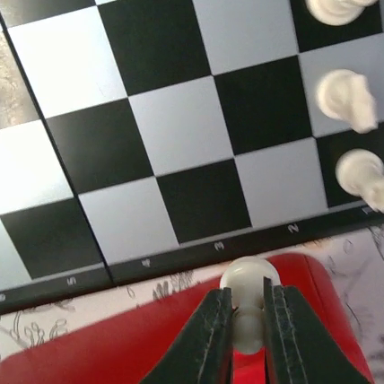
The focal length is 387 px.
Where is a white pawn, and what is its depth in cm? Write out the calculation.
Pixel: (250, 275)
Endpoints: (233, 344), (256, 256)
Size in pixels = √((256 − 233)² + (344 − 256)²) = 91 px
Physical size ≈ 2.2 cm
Distance from the camera = focal length × physical size / size in pixels = 387 × 2.2 / 91 = 9.4 cm
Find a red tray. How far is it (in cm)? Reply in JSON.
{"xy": [135, 348], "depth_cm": 16.0}
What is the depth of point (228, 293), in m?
0.088
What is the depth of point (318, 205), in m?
0.158
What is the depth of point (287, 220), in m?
0.159
